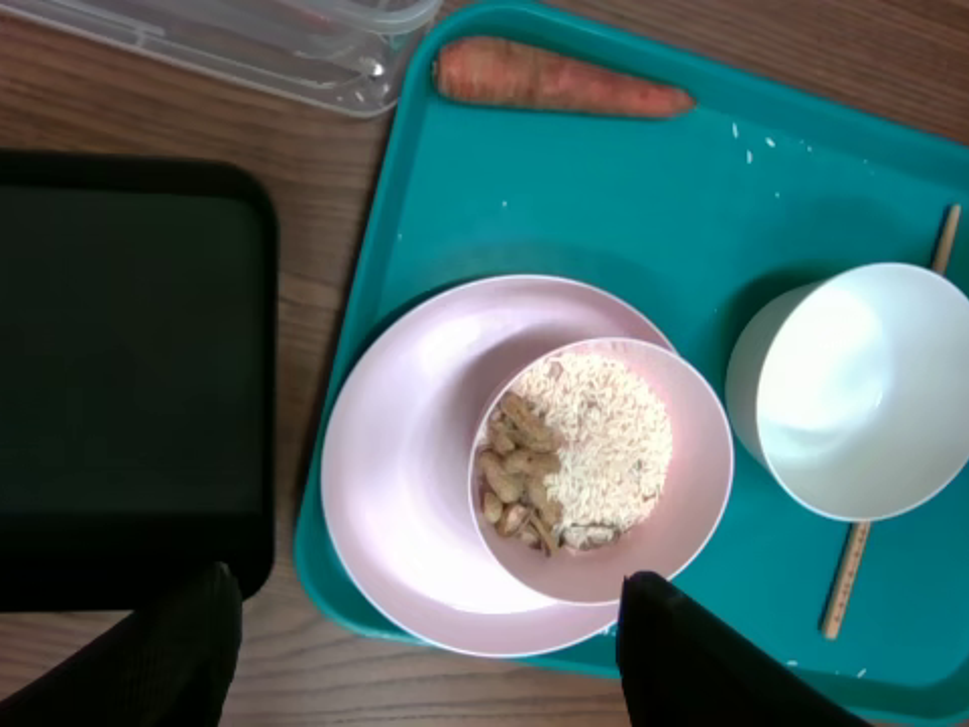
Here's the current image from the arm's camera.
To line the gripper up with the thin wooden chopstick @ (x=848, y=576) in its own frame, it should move 23.0 cm to the right and 18.9 cm down.
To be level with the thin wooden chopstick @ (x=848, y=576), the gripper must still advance 20.0 cm.
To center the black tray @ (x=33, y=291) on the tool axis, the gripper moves 17.6 cm to the left and 2.5 cm down.
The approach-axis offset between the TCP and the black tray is 20.2 cm.
